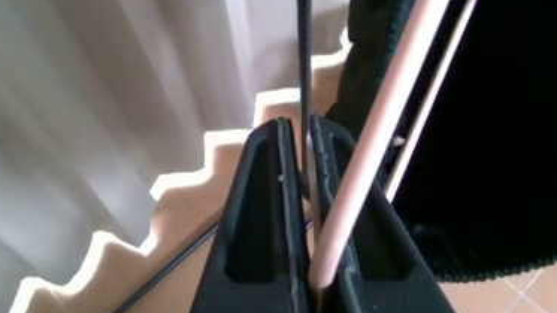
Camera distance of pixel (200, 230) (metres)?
1.380 metres
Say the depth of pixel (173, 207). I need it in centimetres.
142.2 centimetres
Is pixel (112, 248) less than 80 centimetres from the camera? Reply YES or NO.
NO
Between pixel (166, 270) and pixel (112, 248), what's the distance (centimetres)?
18.0 centimetres
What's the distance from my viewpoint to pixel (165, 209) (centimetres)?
140.5 centimetres
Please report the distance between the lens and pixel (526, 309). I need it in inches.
45.5 inches
